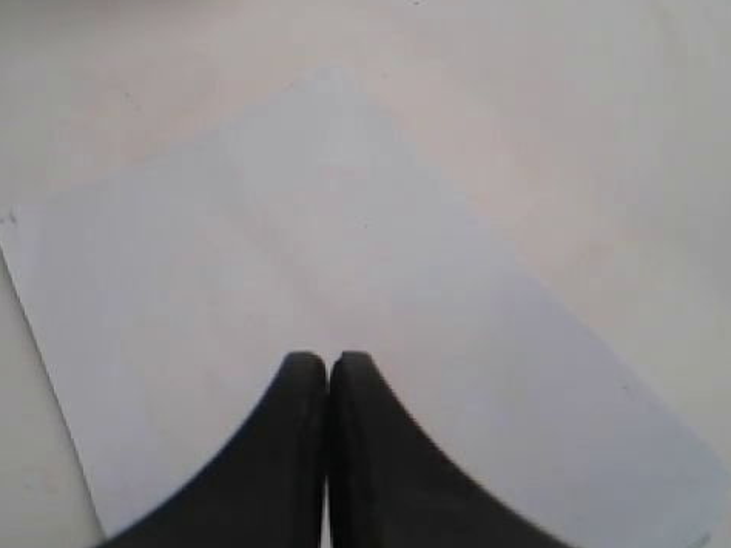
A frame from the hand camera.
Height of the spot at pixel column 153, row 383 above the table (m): 0.000
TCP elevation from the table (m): 0.203
